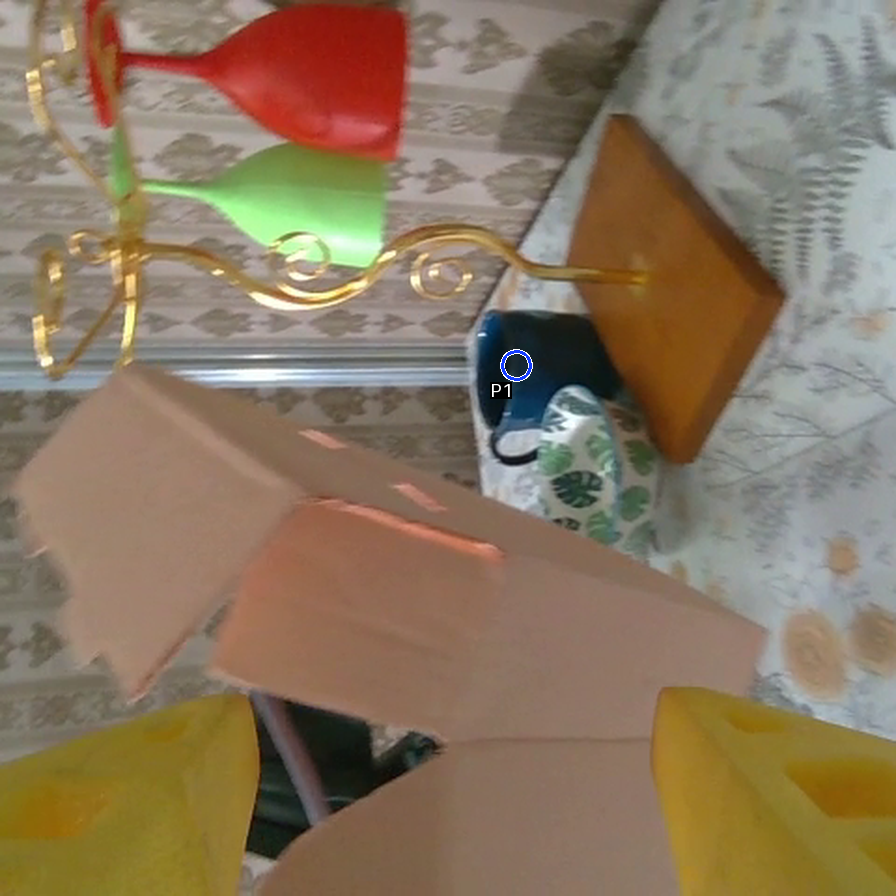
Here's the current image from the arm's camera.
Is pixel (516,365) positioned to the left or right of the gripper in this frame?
Right
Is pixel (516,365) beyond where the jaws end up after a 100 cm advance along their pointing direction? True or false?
False
